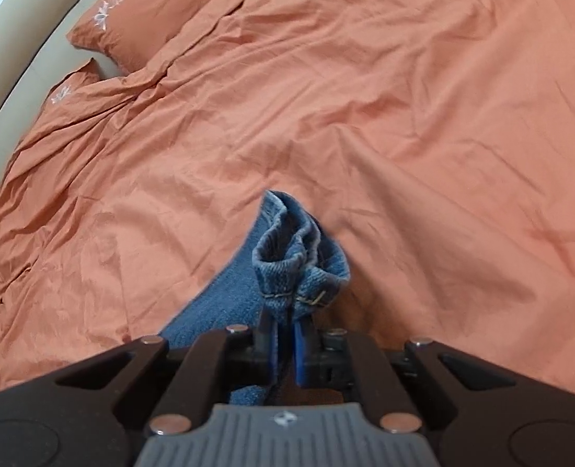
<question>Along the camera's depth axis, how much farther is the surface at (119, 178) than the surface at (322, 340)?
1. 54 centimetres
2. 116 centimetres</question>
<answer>1.</answer>
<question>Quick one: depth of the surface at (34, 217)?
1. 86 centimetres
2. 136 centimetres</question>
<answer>1.</answer>
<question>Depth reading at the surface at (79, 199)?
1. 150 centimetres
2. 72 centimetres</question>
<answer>2.</answer>
